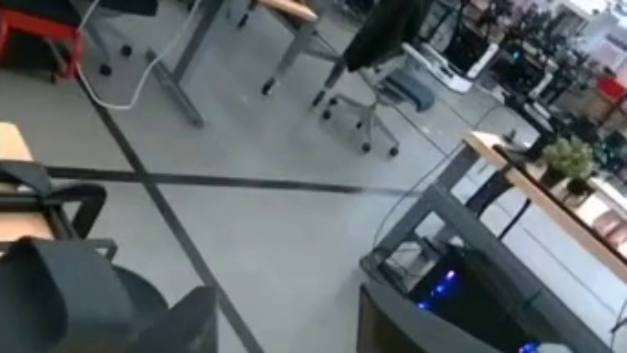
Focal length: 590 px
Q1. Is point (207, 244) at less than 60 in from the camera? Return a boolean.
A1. False

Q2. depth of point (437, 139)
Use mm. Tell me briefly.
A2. Point (437, 139) appears at a camera distance of 5411 mm.

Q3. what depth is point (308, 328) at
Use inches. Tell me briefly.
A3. The camera is separated from point (308, 328) by 92 in.

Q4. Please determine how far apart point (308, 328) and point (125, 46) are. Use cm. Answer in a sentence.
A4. A string stretched from point (308, 328) to point (125, 46) would measure 192 cm.

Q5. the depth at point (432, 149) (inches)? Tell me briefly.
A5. Measured from the camera, point (432, 149) is 208 in away.

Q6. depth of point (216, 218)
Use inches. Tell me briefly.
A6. In camera coordinates, point (216, 218) has a depth of 100 in.

